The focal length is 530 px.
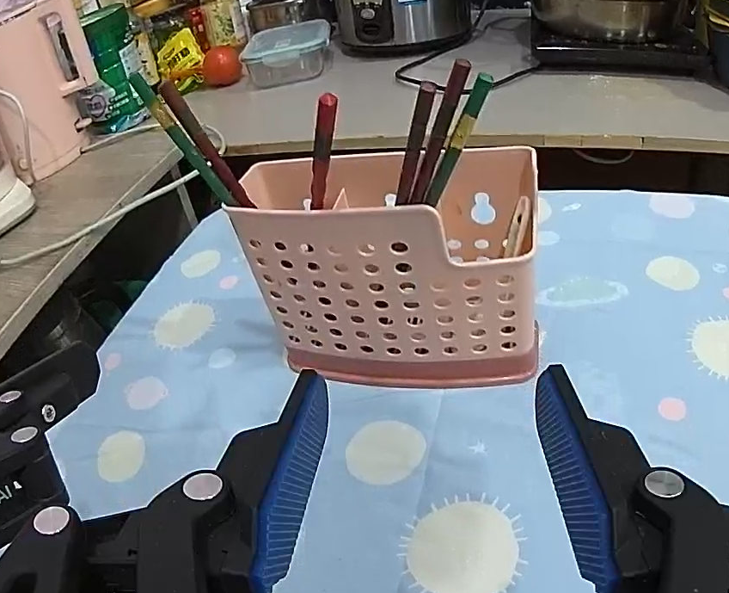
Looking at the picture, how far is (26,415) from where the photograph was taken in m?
0.121

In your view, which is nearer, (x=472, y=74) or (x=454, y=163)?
(x=454, y=163)

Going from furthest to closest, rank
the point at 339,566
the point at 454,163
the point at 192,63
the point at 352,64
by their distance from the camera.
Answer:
the point at 192,63, the point at 352,64, the point at 339,566, the point at 454,163

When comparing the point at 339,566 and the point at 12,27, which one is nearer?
the point at 339,566

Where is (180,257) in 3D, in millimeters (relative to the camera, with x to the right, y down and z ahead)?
(-203, -39, 562)

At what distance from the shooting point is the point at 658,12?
608mm

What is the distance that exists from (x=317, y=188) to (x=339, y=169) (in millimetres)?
73

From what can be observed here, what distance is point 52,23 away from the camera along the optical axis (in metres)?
0.597

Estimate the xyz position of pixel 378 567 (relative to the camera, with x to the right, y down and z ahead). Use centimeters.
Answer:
(0.4, 15.3, 27.4)

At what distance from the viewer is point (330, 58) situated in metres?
0.912

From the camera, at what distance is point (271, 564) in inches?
2.98

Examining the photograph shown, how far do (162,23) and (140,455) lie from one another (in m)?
0.880

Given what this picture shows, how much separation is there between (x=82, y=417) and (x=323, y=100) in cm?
34.4

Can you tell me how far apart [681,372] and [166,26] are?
1038mm

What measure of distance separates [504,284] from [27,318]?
1.399 feet

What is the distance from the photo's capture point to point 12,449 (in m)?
0.096

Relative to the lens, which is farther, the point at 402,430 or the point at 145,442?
the point at 145,442

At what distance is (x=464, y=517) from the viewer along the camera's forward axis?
285mm

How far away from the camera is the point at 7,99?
1.896ft

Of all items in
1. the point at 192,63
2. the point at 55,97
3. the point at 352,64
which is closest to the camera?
the point at 55,97

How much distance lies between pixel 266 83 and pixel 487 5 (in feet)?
1.840

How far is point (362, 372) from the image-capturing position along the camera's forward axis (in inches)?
15.00

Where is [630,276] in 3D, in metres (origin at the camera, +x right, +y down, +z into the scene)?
(0.218, -0.014, 0.401)
